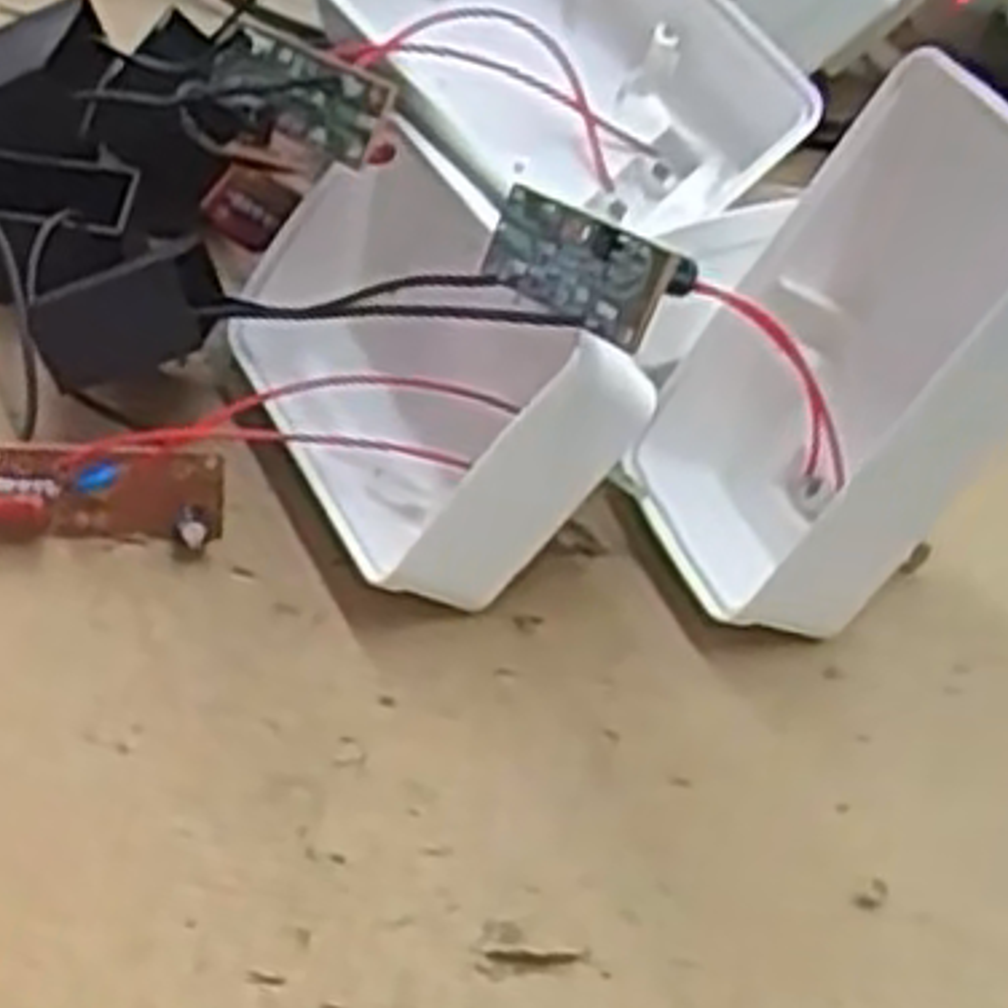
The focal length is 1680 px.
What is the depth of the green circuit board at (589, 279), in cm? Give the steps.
Edges: (504, 198), (686, 289)
True size ≈ 3.2 cm
Apparent size = √((686 − 504)² + (289 − 198)²) = 203 px
Depth = focal length × true size / apparent size = 1680 × 3.2 / 203 = 26.5 cm
